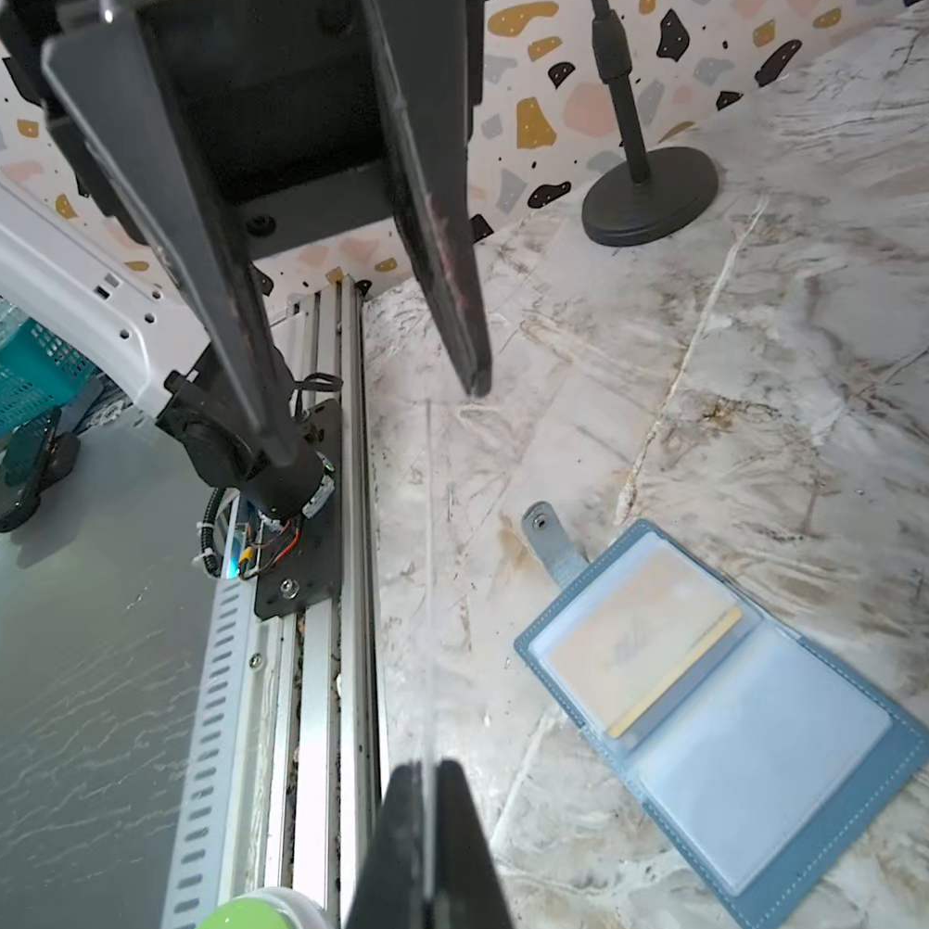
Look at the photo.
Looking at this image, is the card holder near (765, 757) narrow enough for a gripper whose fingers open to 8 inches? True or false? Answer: true
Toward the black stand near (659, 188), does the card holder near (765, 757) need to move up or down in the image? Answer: up
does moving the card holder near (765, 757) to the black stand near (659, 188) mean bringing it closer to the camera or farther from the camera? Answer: farther
